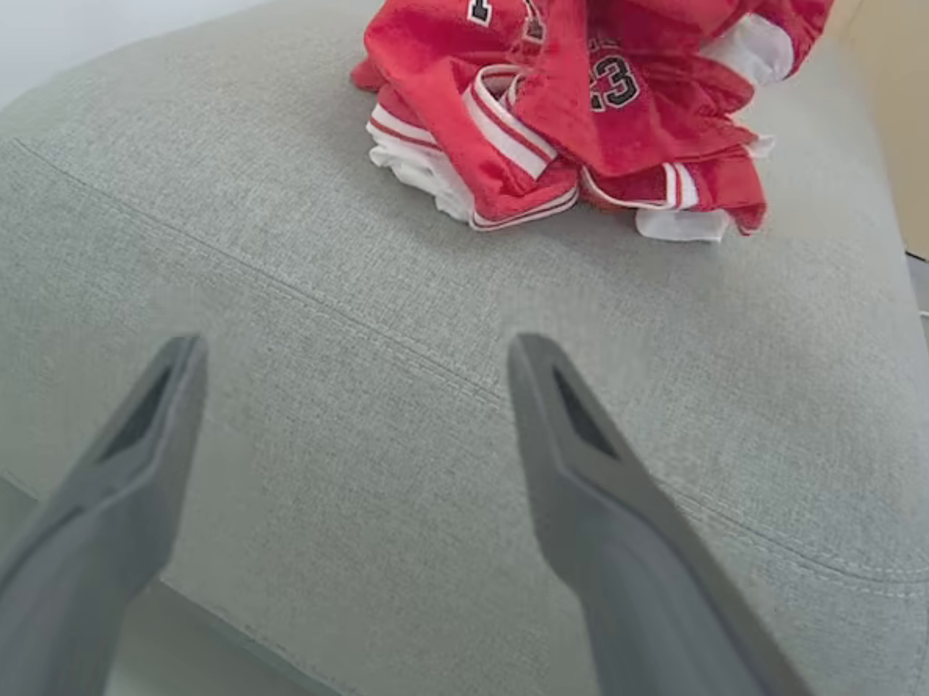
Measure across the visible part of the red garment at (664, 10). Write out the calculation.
Physical span ~ 20.8 cm
Opposite edges: (378, 10), (831, 10)
Span in pixels = 831 - 378 = 453 px
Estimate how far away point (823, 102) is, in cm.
67.2
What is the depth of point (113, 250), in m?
0.36
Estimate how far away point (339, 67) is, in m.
0.46
